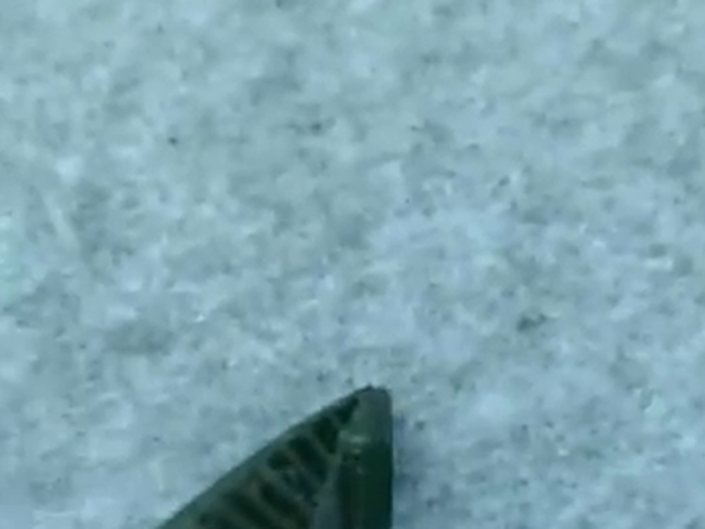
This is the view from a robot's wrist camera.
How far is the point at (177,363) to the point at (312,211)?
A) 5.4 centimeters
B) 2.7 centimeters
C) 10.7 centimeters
B
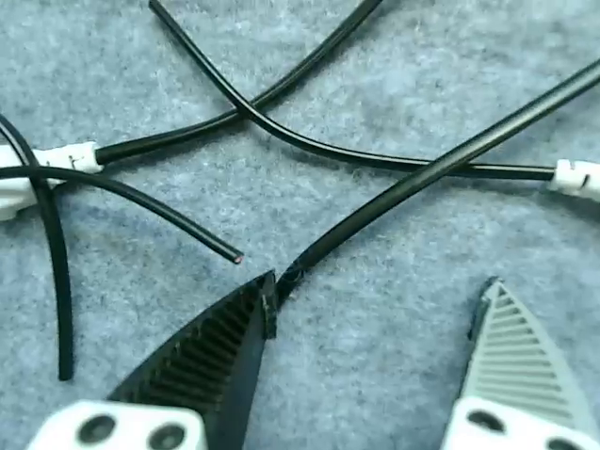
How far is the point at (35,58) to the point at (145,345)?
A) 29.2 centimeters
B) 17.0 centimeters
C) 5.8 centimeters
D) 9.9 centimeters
D
